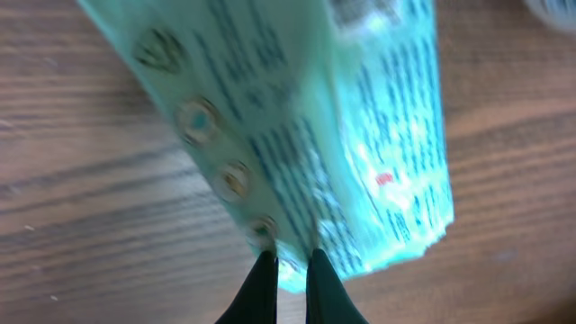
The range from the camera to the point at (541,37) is 9.5 cm.
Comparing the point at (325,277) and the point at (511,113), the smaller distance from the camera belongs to the point at (325,277).
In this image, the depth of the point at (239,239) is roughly 12.7 cm.
